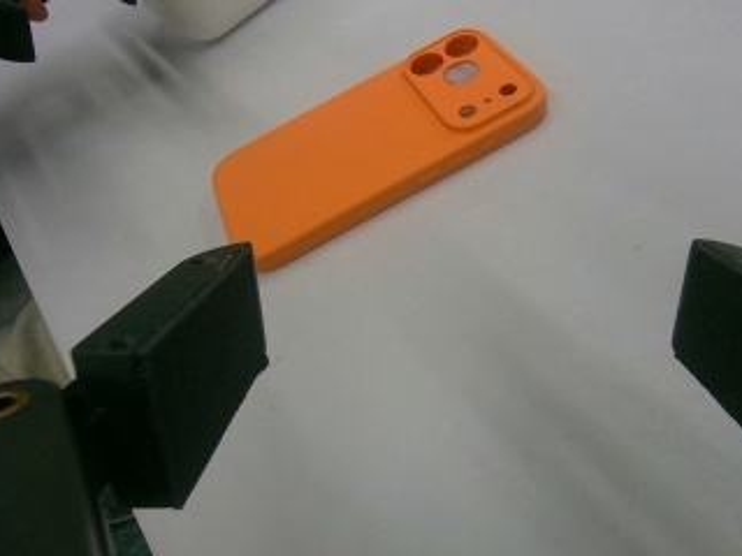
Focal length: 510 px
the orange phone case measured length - 0.151m.
